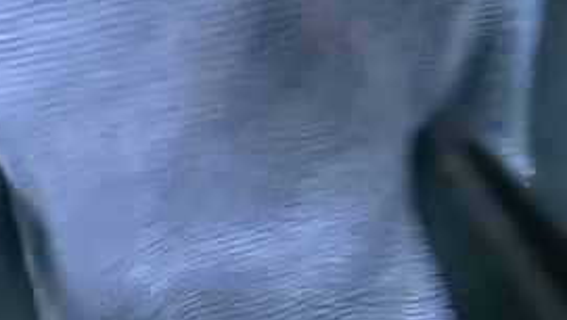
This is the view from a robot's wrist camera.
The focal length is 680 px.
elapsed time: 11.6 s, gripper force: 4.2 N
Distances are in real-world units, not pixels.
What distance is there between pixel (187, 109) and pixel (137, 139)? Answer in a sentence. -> The vector from pixel (187, 109) to pixel (137, 139) has a length of 0.9 centimeters.
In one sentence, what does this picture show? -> It is a blurry close-up of pale bluish-grey, fabric-like material with dark shapes at the left and right edges.
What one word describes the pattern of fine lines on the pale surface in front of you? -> Ridged
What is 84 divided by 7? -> It's 12.
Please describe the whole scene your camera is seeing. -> A pale bluish-grey surface that looks like cloth fills most of the view. A dark shape juts in from the right and another dark area shows at the lower left. Everything is blurred, so finer details are hard to make out.
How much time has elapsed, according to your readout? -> The elapsed time is 11.6 s.
